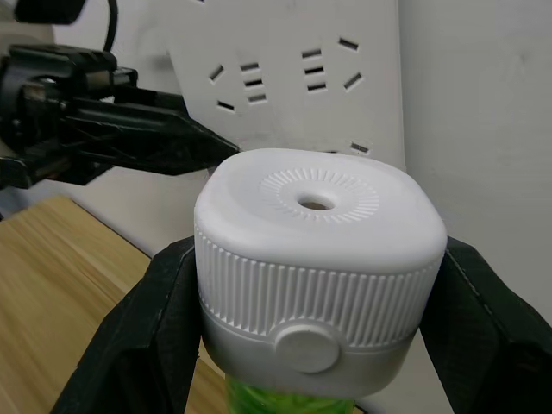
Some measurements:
<question>For the wooden desk at column 52, row 284 and the mosquito repellent heater at column 318, row 260, which is farther from the camera?</question>
<answer>The wooden desk, by depth.</answer>
<question>please estimate depth for the power strip at column 293, row 69
Measure in centimeters.</question>
<answer>13.2 cm from the camera.</answer>
<question>depth check: pixel column 56, row 137 vs pixel column 25, row 363, which is farther</question>
<answer>Pixel column 25, row 363, I'd say.</answer>
<question>Estimate depth: pixel column 255, row 183. Measure in centimeters.</question>
<answer>Around 8.6 cm.</answer>
